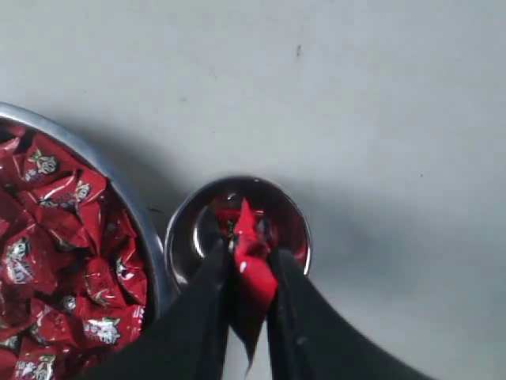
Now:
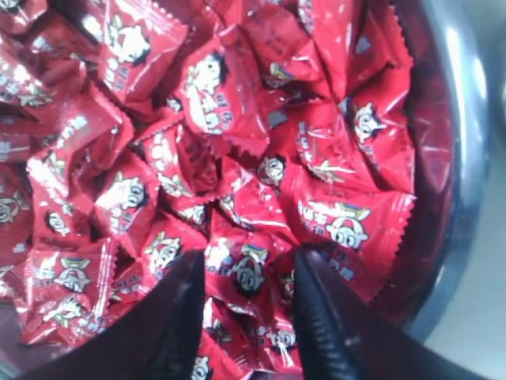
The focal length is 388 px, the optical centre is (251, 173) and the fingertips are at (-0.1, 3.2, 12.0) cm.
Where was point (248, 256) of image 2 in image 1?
[43, 361]
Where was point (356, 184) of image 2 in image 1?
[116, 304]
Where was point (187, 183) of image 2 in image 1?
[3, 318]
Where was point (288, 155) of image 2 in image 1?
[78, 292]
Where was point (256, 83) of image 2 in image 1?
[50, 252]
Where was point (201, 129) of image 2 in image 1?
[12, 282]
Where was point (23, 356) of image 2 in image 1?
out of view
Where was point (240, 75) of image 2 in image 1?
[38, 249]
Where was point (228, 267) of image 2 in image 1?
[30, 372]
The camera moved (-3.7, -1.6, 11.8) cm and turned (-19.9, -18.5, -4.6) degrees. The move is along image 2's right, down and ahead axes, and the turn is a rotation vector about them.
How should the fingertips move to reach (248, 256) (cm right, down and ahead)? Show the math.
Same point in image 1: (43, 361)
Lens distortion: small
Without the rotation = (43, 361) rotated by (19.9, 18.5, 4.6) degrees = (189, 193)
Disparity in y = 193 - 256 = -63 px
Pixels from centre = 193 - 173 = 20 px
Depth = (focal length * move down - pixels from centre * move ahead) / disparity = (388 * (-1.6) - 20 * 11.8) / (-63) = (-620.8 - 236) / (-63) = -856.8 / (-63) = 13.6 cm
Right of the camera = (x - centre x) * depth / focal length = (248 - 251) * 13.6 / 388 = -0.1 cm
Down from the camera = (y - centre y) * depth / focal length = (256 - 173) * 13.6 / 388 = 2.9 cm
From the fingertips = (right, down, depth) - fingertips = (-0.1, 2.9, 13.6) - (-0.1, 3.2, 12.0) = (0.0, -0.3, 1.6) cm
Between the fingers? no
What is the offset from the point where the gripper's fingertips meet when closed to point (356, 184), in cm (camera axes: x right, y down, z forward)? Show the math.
Same point in image 1: (116, 304)
Lens distortion: small
Without the rotation = (116, 304) rotated by (19.9, 18.5, 4.6) degrees = (247, 155)
Disparity in x = 247 - 356 = -109 px
Pixels from centre = 247 - 251 = -4 px
Depth = (focal length * move right - pixels from centre * move ahead) / disparity = (388 * (-3.7) - (-4) * 11.8) / (-109) = (-1435.6 - (-47.2)) / (-109) = -1388.4 / (-109) = 12.7 cm
Right of the camera = (x - centre x) * depth / focal length = (356 - 251) * 12.7 / 388 = 3.4 cm
Down from the camera = (y - centre y) * depth / focal length = (184 - 173) * 12.7 / 388 = 0.4 cm
From the fingertips = (right, down, depth) - fingertips = (3.4, 0.4, 12.7) - (-0.1, 3.2, 12.0) = (3.5, -2.8, 0.7) cm
Between the fingers? no
